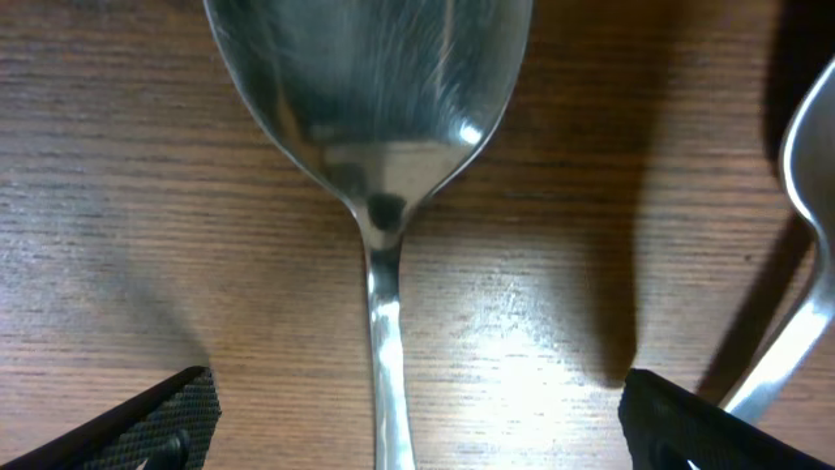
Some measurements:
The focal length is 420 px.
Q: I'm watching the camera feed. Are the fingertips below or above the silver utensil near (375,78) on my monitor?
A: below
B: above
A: A: below
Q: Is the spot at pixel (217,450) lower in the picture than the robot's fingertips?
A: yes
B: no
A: A: yes
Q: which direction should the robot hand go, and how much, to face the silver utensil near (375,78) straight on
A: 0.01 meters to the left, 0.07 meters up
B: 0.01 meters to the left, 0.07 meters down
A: A: 0.01 meters to the left, 0.07 meters up
